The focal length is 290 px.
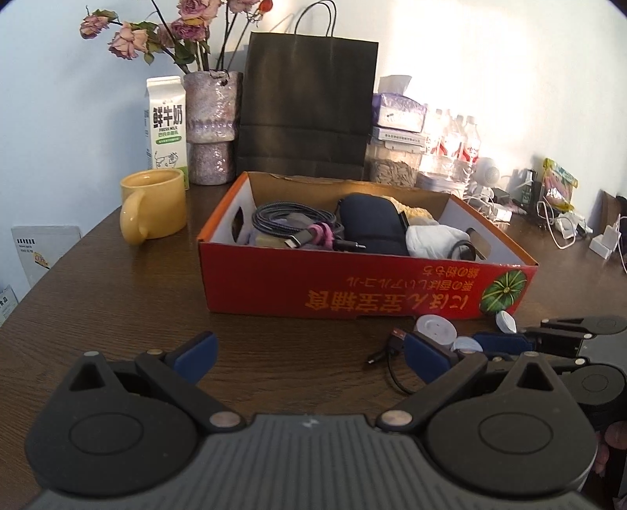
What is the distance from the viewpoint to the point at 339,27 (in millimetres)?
506

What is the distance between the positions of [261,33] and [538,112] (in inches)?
31.38

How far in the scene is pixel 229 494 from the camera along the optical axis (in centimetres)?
3.6

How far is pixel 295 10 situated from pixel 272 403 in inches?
28.62

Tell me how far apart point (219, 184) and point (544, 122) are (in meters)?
0.951

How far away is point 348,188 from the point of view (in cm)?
42.3

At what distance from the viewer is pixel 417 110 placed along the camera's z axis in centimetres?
49.7

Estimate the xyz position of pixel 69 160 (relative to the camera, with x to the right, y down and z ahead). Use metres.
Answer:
(-0.707, -0.296, 0.597)

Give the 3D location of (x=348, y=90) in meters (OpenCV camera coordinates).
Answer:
(0.071, -0.329, 0.493)

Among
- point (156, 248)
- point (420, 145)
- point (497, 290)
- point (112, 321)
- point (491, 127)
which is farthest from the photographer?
point (491, 127)

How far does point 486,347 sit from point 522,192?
740mm

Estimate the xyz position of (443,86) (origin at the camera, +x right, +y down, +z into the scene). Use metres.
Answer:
(0.329, -0.437, 0.578)

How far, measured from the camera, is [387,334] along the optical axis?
0.245 meters

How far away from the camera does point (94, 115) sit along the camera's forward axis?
0.549m

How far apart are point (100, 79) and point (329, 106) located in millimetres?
614

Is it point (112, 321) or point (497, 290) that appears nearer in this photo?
point (112, 321)

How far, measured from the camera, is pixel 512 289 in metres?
0.250

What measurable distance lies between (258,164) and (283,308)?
0.401m

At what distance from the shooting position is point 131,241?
0.309 meters

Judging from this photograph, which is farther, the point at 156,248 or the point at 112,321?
the point at 156,248

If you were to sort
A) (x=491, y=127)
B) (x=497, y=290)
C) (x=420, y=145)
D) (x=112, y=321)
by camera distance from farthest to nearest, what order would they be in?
(x=491, y=127), (x=420, y=145), (x=497, y=290), (x=112, y=321)

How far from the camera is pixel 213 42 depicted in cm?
49.6

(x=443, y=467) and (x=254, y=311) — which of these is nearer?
(x=443, y=467)
